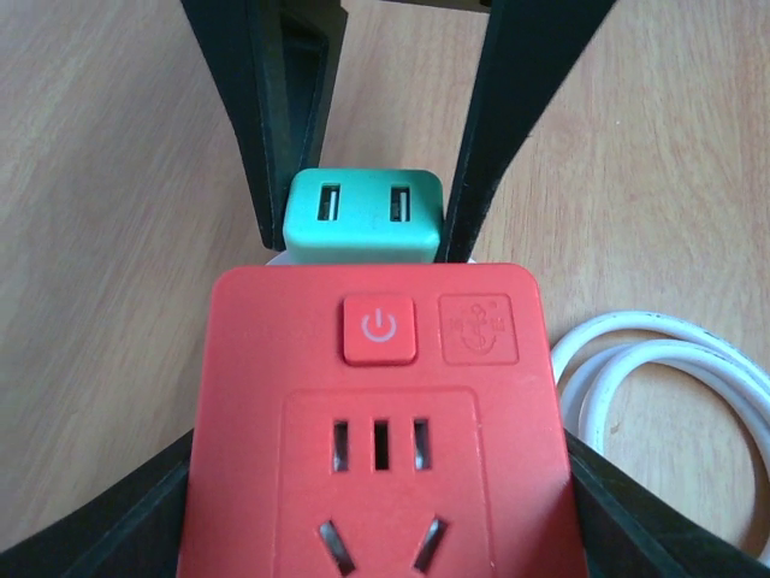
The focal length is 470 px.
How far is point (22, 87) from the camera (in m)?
0.231
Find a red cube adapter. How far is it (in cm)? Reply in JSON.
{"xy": [380, 436], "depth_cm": 7.5}
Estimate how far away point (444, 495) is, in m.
0.070
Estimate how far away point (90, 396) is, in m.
0.172
